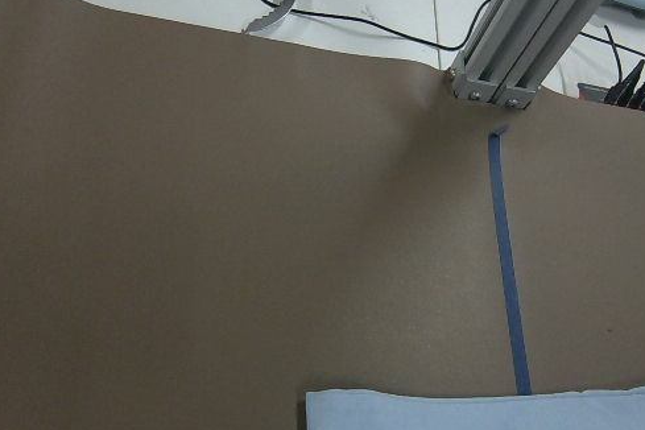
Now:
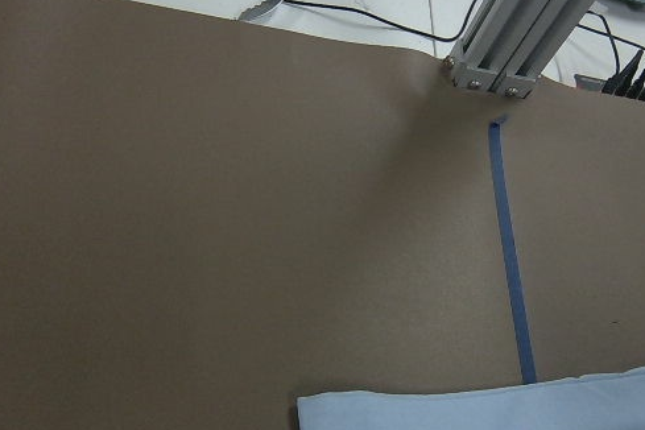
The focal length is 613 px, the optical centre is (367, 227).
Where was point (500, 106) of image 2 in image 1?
[500, 117]
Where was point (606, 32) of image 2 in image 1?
[608, 40]
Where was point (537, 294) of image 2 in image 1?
[534, 303]
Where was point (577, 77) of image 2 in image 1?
[580, 85]
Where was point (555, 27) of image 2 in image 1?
[556, 38]
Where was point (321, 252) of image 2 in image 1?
[321, 261]
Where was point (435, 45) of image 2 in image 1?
[440, 54]
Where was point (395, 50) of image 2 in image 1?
[397, 62]
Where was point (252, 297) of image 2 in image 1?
[254, 305]
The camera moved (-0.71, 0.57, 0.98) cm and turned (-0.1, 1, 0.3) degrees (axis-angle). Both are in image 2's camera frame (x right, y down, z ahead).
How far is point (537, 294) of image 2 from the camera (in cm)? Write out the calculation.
Match in image 1: (534, 303)
Lens distortion: small
With the camera's turn undone = (534, 303) rotated by (0.1, -1, -0.3) degrees = (523, 301)
Disparity in x = 523 - 537 = -14 px
Pixels from centre = 523 - 367 = 156 px
Depth = (focal length · move right - pixels from centre · move ahead) / disparity = (613 · (-0.71) - 156 · 0.98) / (-14) = (-435.23 - 152.88) / (-14) = -588.11 / (-14) = 42.0 cm
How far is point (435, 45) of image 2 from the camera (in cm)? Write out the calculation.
Match in image 1: (440, 54)
Lens distortion: small
With the camera's turn undone = (440, 54) rotated by (0.1, -1, -0.3) degrees = (428, 53)
Disparity in y = 53 - 45 = 8 px, too small to triangulate
Depth ≈ 66.4 cm
